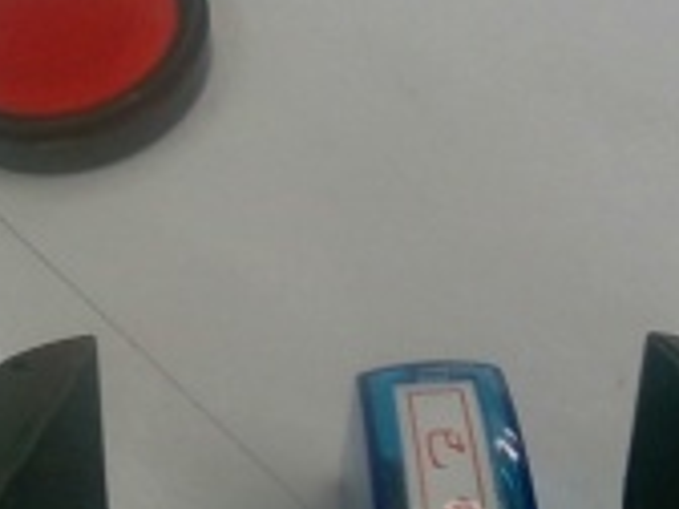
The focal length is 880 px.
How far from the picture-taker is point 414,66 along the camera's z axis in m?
0.21

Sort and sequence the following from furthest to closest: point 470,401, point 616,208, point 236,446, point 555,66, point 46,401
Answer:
point 555,66, point 616,208, point 236,446, point 470,401, point 46,401

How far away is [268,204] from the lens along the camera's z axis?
0.19 meters

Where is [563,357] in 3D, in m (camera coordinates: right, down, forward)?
(0.044, 0.021, 0.175)

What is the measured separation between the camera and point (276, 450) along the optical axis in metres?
0.16

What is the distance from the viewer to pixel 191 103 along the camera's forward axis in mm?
205

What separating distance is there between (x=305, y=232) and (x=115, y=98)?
50 millimetres

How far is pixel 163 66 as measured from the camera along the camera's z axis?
0.20 metres

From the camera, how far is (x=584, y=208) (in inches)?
7.63

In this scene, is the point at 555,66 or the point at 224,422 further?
the point at 555,66

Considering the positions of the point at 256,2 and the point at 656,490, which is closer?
the point at 656,490

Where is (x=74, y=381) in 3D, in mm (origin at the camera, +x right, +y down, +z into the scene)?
(-27, 13, 89)

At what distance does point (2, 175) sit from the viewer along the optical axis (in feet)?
0.64

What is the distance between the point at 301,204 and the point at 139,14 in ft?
0.19

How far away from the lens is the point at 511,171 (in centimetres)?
19.9

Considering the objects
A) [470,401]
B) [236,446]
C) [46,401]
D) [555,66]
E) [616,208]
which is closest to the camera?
[46,401]

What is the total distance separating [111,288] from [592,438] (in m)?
0.10

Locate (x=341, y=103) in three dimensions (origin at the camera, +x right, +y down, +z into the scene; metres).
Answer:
(0.000, -0.035, 0.208)

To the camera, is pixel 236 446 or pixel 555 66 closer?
pixel 236 446

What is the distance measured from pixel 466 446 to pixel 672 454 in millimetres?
24

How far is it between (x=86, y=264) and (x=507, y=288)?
88 mm

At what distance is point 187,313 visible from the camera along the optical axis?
179mm

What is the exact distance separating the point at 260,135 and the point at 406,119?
0.109 feet
